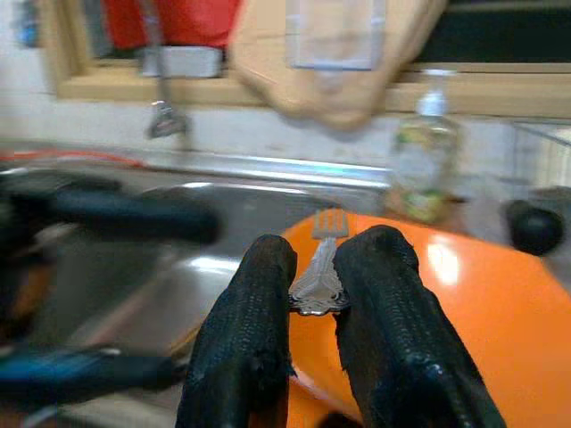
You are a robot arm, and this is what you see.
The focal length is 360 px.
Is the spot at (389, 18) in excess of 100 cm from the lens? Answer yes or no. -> no
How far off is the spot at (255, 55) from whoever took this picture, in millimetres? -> 580 mm
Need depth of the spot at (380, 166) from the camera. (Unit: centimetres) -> 58.9 cm
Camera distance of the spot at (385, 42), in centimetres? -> 51.5 cm
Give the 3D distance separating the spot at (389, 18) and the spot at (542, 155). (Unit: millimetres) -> 274 mm
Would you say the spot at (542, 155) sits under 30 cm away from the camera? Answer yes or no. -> no
